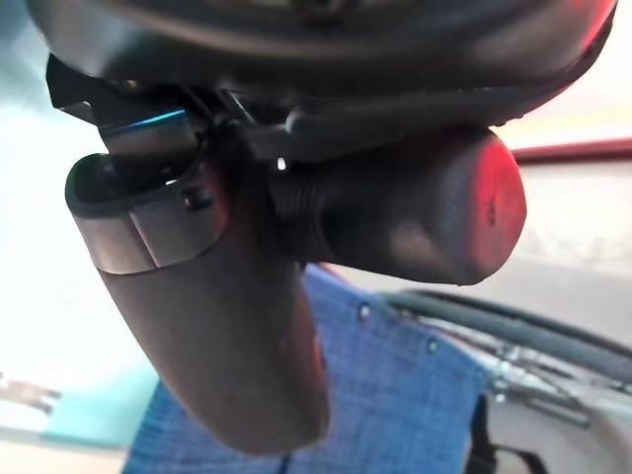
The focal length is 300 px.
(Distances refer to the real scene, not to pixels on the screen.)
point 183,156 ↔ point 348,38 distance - 3.8 cm
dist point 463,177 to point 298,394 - 7.5 cm
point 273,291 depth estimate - 8.0 cm
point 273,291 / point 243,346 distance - 1.6 cm
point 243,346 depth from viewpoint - 7.7 cm
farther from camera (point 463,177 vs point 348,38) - point 463,177
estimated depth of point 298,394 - 8.9 cm
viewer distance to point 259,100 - 6.0 cm
